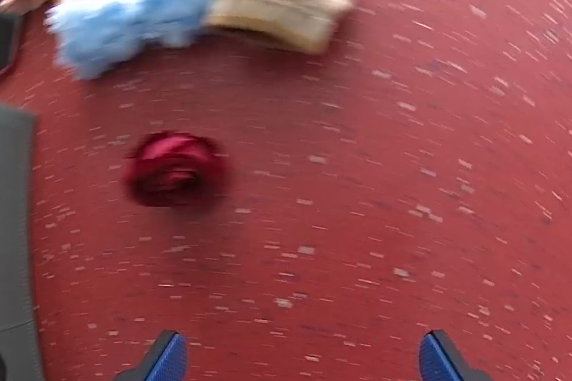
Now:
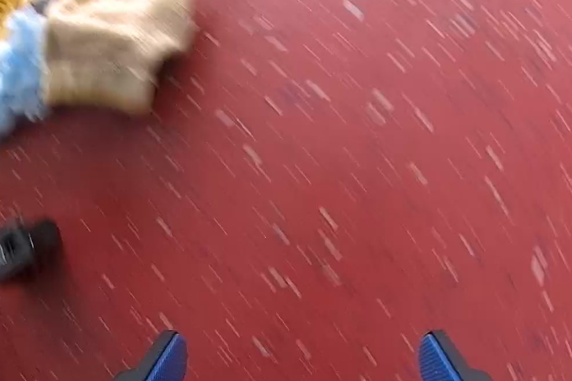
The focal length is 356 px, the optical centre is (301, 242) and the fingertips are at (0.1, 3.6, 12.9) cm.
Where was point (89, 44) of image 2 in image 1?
out of view
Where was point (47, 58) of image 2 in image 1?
out of view
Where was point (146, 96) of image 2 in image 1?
[322, 41]
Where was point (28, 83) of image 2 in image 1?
[175, 11]
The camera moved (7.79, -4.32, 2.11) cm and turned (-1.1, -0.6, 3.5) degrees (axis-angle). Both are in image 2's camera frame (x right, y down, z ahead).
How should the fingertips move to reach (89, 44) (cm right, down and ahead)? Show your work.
Match in image 1: out of view, so can't triangulate
Estimated depth ≈ 11.8 cm
Right of the camera ≈ -9.4 cm
Down from the camera ≈ -8.7 cm
From the fingertips = (right, down, depth) − fingertips = (-9.4, -8.7, 11.8) − (0.1, 3.6, 12.9) = (-9.5, -12.3, -1.1) cm
Would the fingertips close on that exact spot? no
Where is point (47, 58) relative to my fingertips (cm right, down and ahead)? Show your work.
Match in image 1: out of view, so can't triangulate
Estimated depth ≈ 11.7 cm
Right of the camera ≈ -11.8 cm
Down from the camera ≈ -8.5 cm
From the fingertips = (right, down, depth) − fingertips = (-11.8, -8.5, 11.7) − (0.1, 3.6, 12.9) = (-11.9, -12.1, -1.2) cm
Would the fingertips close on that exact spot? no
